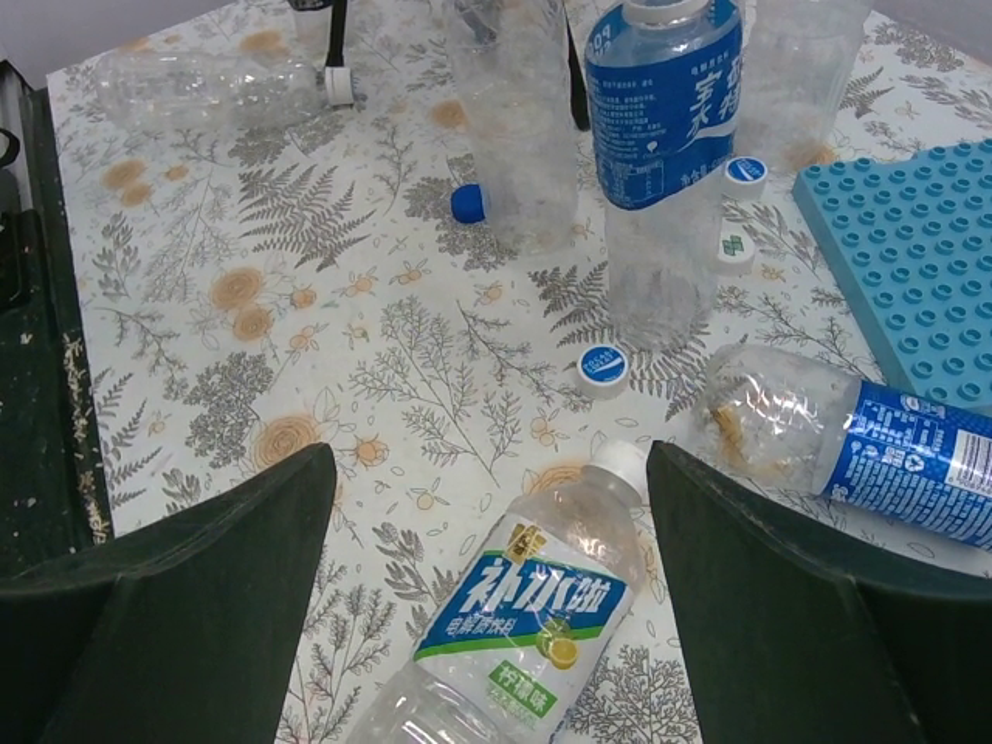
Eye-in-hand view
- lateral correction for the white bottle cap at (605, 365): right: 2.5 inches
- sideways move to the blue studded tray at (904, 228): right: 9.8 inches
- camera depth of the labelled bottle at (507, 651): 8.9 inches
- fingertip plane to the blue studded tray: 8.9 inches
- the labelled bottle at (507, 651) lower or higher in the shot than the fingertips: lower
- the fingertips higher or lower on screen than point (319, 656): higher
